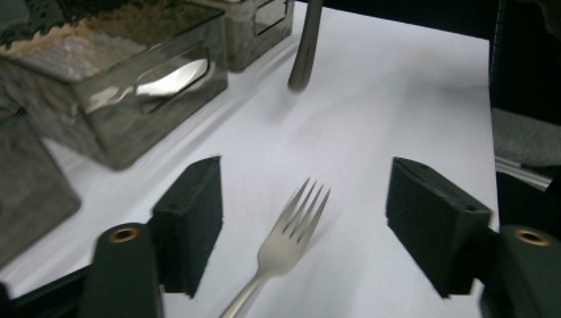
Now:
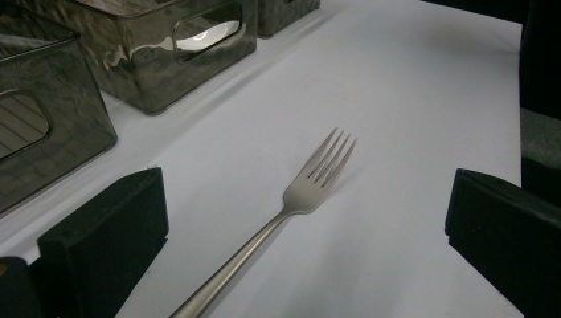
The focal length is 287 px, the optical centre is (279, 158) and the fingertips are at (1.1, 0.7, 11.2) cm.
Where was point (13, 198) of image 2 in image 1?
out of view
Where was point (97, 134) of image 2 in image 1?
[57, 200]
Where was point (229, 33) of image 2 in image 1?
[197, 76]
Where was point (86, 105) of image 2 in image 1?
[40, 176]
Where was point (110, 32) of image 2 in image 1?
[63, 97]
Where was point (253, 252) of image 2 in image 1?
out of view
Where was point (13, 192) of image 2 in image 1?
out of view
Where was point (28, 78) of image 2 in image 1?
out of view
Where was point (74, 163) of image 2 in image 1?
[33, 236]
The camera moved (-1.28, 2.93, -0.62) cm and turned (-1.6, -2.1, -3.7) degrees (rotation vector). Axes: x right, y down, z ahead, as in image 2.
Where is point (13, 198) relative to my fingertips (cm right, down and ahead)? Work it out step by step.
In image 1: out of view, so can't triangulate
Depth ~ 15.8 cm
Right of the camera ~ -14.8 cm
Down from the camera ~ 2.2 cm
From the fingertips = (right, down, depth) - fingertips = (-14.8, 2.2, 15.8) - (1.1, 0.7, 11.2) = (-15.9, 1.5, 4.6) cm
Between the fingers? no
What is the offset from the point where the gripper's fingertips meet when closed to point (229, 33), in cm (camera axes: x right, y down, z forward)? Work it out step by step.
In image 1: (197, 76)
Lens distortion: small
Corrected for the turn = (197, 76) rotated by (1.6, 2.1, 3.7) degrees = (213, 63)
Disparity in y = 63 - 33 = 30 px
Pixels from centre = 63 - 158 = -95 px
Depth = (focal length * move down - pixels from centre * move ahead) / disparity = (287 * 2.93 - (-95) * (-0.62)) / 30 = (840.91 - 58.9) / 30 = 782.01 / 30 = 26.1 cm
Right of the camera = (x - centre x) * depth / focal length = (229 - 279) * 26.1 / 287 = -4.5 cm
Down from the camera = (y - centre y) * depth / focal length = (33 - 158) * 26.1 / 287 = -11.4 cm
From the fingertips = (right, down, depth) - fingertips = (-4.5, -11.4, 26.1) - (1.1, 0.7, 11.2) = (-5.6, -12.1, 14.9) cm
Between the fingers? no
